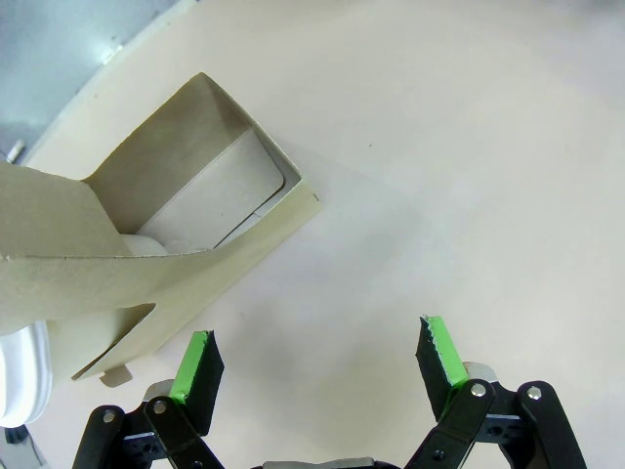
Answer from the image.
<question>depth of the cardboard carrier @ (x=176, y=226)
No need to be exact. Tell me briefly.</question>
<answer>The camera is 26 cm from the cardboard carrier @ (x=176, y=226).</answer>
<question>What's the distance to point (x=391, y=431) from the camera position? No need to be exact. Tell me briefly.</question>
<answer>23 cm or so.</answer>
<question>Which one's further back, point (x=88, y=403) or point (x=190, y=308)? Tell me briefly.</question>
<answer>Point (x=88, y=403) is farther.</answer>
<question>Give me the range from the camera to point (x=397, y=88). No need to be exact. Tell me briefly.</question>
<answer>It's about 25 cm away.</answer>
<question>Work out how far point (x=88, y=447) is from the camera's viewpoint. No need to be exact. Tell me briefly.</question>
<answer>7 cm.</answer>
<question>Camera-to-point (x=405, y=203) range? No need to be exact. Tell me briefly.</question>
<answer>Close to 24 cm.</answer>
